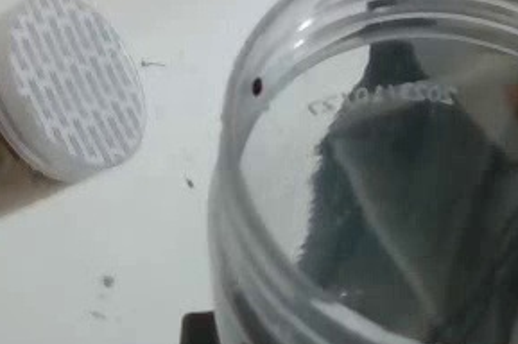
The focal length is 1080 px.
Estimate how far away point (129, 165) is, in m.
0.567
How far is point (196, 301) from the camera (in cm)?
57.4
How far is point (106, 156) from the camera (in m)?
0.368
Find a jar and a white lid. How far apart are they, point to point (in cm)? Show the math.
Jar: at (31, 106), depth ≈ 34.7 cm
White lid: at (58, 74), depth ≈ 36.1 cm
Offset in the image plane ≈ 1.4 cm
Depth offset = 36.1 - 34.7 = 1.4 cm
Distance = √(offset in the image plane² + depth offset²) = √(1.4² + 1.4²) = 2.0 cm
